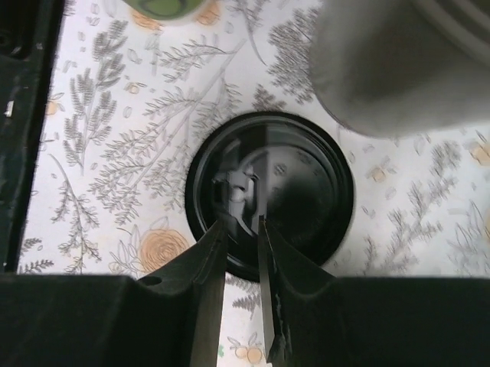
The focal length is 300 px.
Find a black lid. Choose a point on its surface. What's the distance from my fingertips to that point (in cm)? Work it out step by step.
Where the fingertips would meet: at (242, 225), depth: about 14.9 cm
Black lid: at (276, 157), depth: about 17.1 cm
Ahead = object depth - fingertip depth = 17.1 - 14.9 = 2.2 cm
Right of the fingertips: about 1.9 cm
Down from the fingertips: about -3.6 cm
Straight-line distance = sqrt(ahead^2 + right^2 + down^2) = sqrt(2.2^2 + 1.9^2 + (-3.6)^2) = 4.6 cm
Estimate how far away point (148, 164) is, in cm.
21.6
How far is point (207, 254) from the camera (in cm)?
9.7
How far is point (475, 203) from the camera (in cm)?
19.3
